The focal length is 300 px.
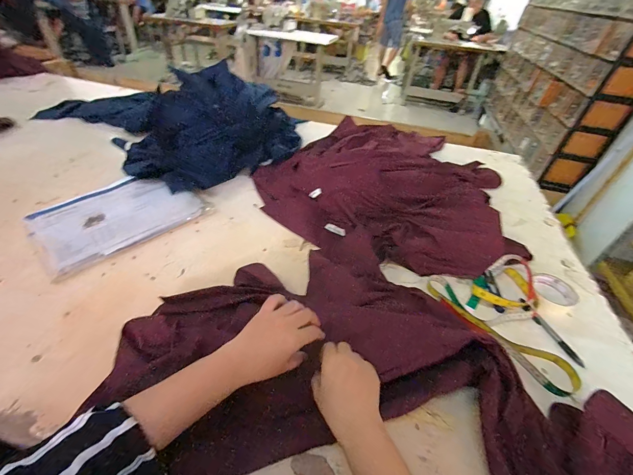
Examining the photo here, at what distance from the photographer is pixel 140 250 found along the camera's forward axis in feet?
1.993

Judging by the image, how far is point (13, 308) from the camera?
1.632 feet

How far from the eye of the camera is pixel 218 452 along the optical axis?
35.5 centimetres

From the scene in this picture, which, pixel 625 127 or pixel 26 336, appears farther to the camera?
pixel 625 127

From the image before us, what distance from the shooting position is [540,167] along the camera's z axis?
1.965 meters

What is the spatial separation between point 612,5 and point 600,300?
81.26 inches

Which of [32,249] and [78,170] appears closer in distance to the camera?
[32,249]

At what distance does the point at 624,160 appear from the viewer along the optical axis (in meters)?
1.576

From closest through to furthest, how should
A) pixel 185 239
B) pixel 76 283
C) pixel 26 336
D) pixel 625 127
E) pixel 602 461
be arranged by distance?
pixel 602 461
pixel 26 336
pixel 76 283
pixel 185 239
pixel 625 127

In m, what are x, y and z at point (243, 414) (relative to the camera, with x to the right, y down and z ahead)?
(-0.095, 0.229, 0.381)

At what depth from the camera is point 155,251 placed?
0.605 metres

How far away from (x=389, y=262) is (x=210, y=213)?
438mm

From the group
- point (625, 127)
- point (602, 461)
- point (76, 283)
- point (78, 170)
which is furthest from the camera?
point (625, 127)

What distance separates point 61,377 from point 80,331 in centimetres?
7.5

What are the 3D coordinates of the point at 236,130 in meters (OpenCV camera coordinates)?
(-0.229, -0.307, 0.847)

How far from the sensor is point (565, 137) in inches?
70.38

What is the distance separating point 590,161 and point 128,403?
2.415 meters

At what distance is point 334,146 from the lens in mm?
914

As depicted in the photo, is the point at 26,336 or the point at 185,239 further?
the point at 185,239

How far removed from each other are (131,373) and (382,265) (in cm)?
45.8

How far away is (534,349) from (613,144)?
6.232 feet

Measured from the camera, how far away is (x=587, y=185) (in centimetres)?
174.8

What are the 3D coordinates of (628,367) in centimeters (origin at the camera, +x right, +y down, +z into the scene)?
(52.0, 21.7, 49.2)
